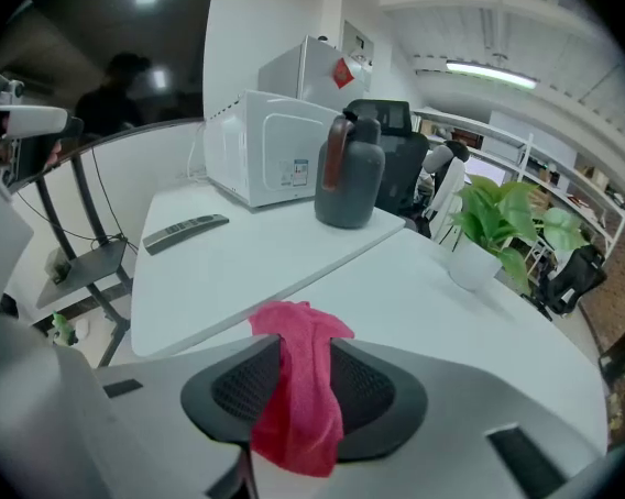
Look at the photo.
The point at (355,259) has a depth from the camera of 28 centimetres.
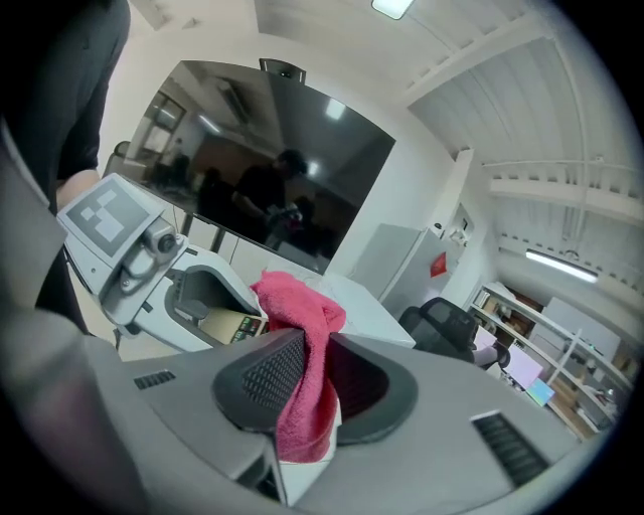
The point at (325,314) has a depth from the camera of 12 centimetres.
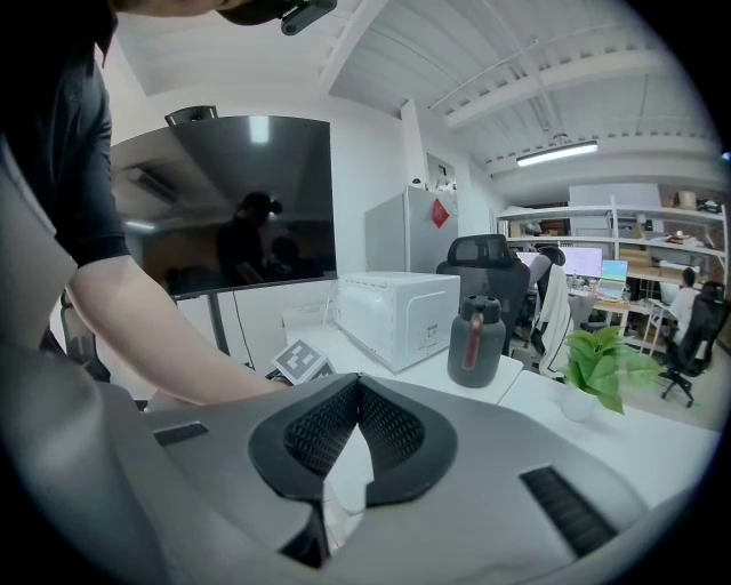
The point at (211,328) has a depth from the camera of 97 centimetres.
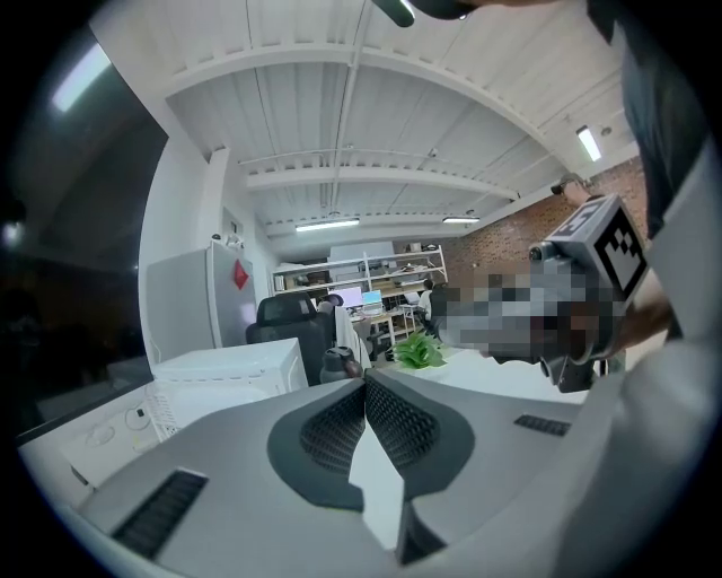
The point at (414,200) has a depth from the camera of 337 centimetres.
